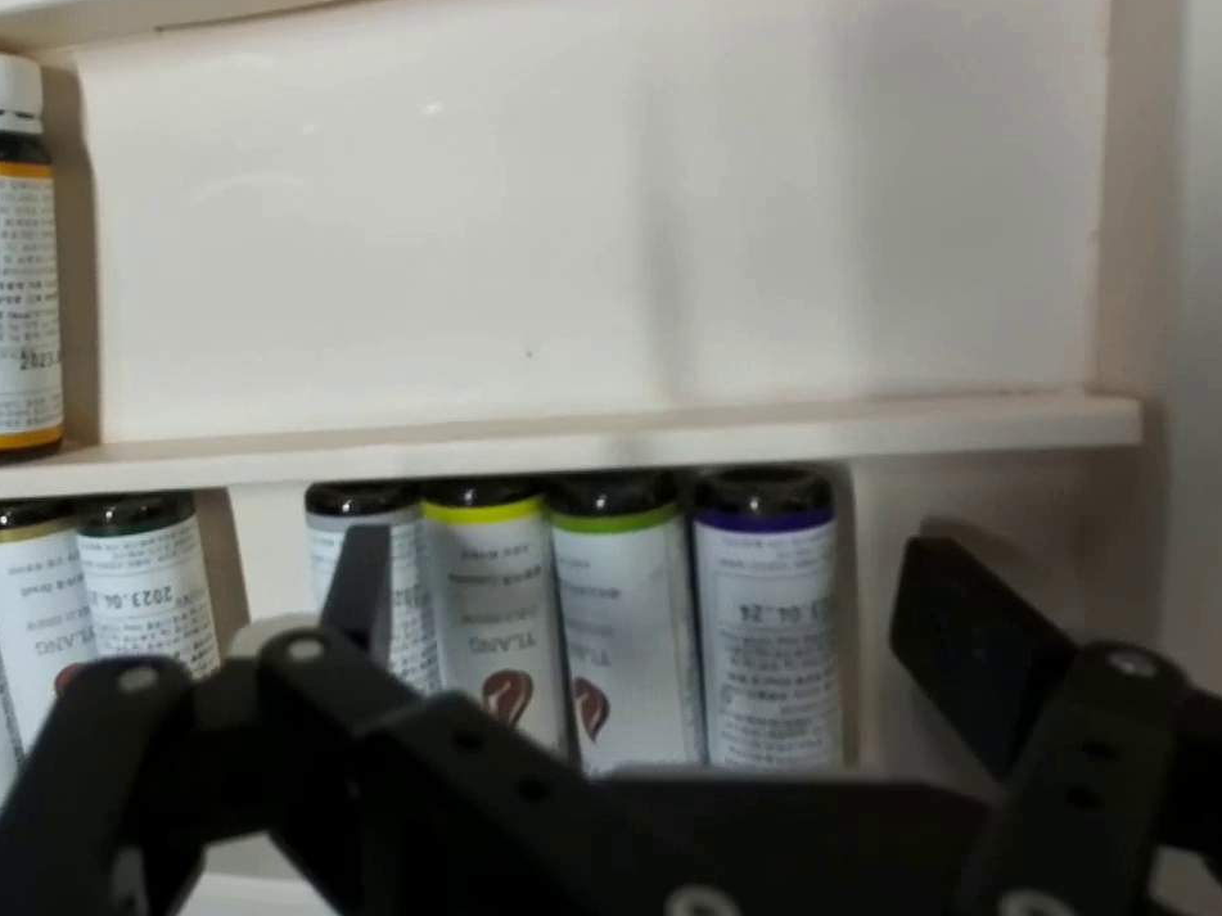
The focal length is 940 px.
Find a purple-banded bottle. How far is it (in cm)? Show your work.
Location: (766, 622)
Opposite edges: (700, 623), (836, 618)
Apparent span = √((836 - 700)² + (623 - 618)²) = 136 px
Real span ≈ 2.3 cm
Distance = focal length × real span / apparent span = 940 × 2.3 / 136 = 15.9 cm
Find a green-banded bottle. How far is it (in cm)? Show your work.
Location: (628, 622)
Opposite edges: (563, 627), (692, 615)
Apparent span = √((692 - 563)² + (627 - 615)²) = 130 px
Real span ≈ 2.4 cm
Distance = focal length × real span / apparent span = 940 × 2.4 / 130 = 17.4 cm
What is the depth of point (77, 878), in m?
0.079
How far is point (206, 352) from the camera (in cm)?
20.5
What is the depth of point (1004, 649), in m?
0.128
